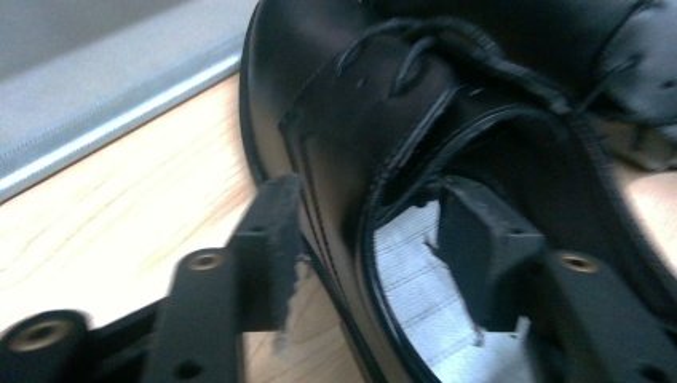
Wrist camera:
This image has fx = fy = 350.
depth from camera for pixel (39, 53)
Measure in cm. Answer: ~23.0 cm
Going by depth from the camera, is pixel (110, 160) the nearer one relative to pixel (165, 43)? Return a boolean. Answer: true
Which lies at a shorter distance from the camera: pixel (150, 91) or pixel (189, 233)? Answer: pixel (189, 233)
